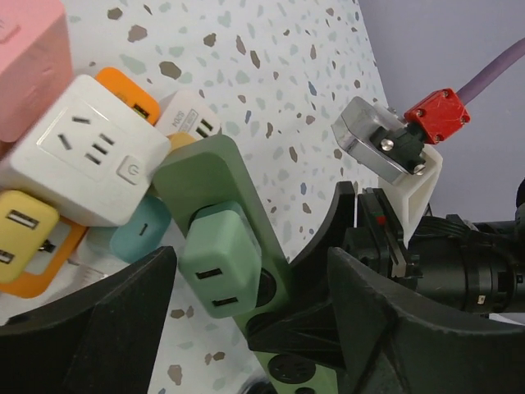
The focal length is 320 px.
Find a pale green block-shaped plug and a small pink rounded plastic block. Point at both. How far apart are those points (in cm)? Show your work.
Pale green block-shaped plug: pixel (221, 262), depth ~ 13.9 cm
Small pink rounded plastic block: pixel (35, 57), depth ~ 14.7 cm
Difference across the image ~ 12.8 cm
Depth difference = 14.7 - 13.9 = 0.8 cm
Total distance = sqrt(difference across the image**2 + depth difference**2) = sqrt(12.8**2 + 0.8**2) = 12.8 cm
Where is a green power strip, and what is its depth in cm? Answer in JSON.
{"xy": [205, 174], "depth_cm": 16.9}
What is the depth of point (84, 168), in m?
0.155
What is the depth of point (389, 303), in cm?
8.2
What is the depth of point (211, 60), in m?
0.321
